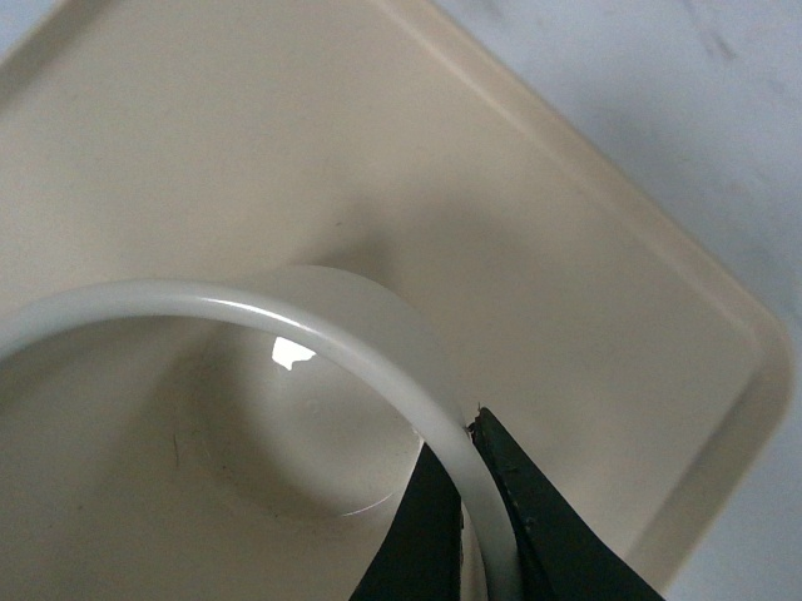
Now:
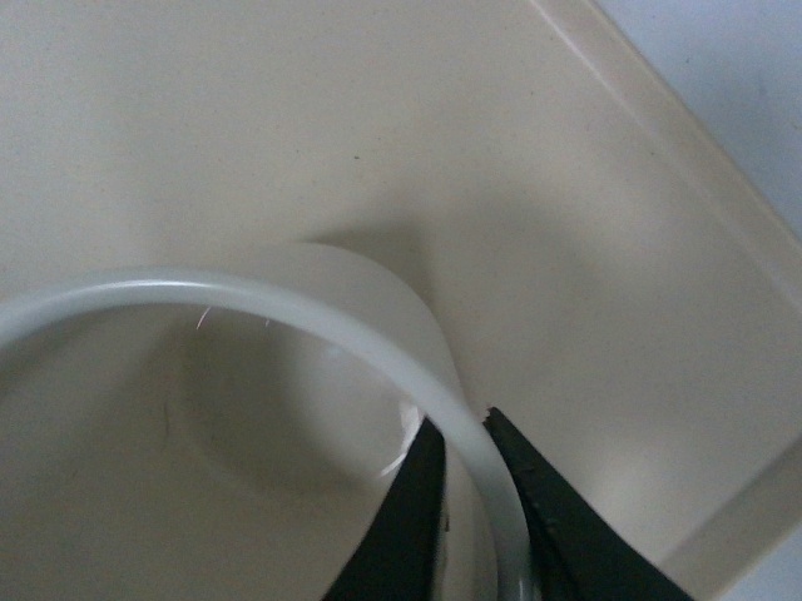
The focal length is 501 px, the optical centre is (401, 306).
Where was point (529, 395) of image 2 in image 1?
[512, 406]
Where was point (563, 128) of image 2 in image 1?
[508, 181]
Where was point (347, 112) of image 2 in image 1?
[328, 185]
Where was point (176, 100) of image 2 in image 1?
[174, 190]
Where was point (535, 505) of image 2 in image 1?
on the gripper
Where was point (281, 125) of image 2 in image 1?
[271, 202]
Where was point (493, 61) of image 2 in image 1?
[444, 133]
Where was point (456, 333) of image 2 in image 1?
[445, 362]
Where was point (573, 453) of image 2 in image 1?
[556, 451]
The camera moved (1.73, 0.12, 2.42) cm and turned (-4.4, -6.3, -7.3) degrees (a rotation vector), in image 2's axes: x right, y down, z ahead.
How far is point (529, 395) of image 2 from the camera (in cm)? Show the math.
Match in image 1: (512, 406)
Lens distortion: small
Without the rotation = (512, 406) rotated by (4.4, 6.3, 7.3) degrees = (558, 386)
Parallax in x = 558 - 529 = 29 px
Pixels from centre = 558 - 401 = 157 px
Depth = (focal length * move right - pixels from centre * move ahead) / parallax = (501 * 1.73 - 157 * 2.42) / 29 = (866.73 - 379.94) / 29 = 486.79 / 29 = 16.8 cm
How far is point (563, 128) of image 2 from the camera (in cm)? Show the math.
Match in image 1: (508, 181)
Lens distortion: small
Without the rotation = (508, 181) rotated by (4.4, 6.3, 7.3) degrees = (589, 154)
Parallax in x = 589 - 563 = 26 px
Pixels from centre = 589 - 401 = 188 px
Depth = (focal length * move right - pixels from centre * move ahead) / parallax = (501 * 1.73 - 188 * 2.42) / 26 = (866.73 - 454.96) / 26 = 411.77 / 26 = 15.8 cm
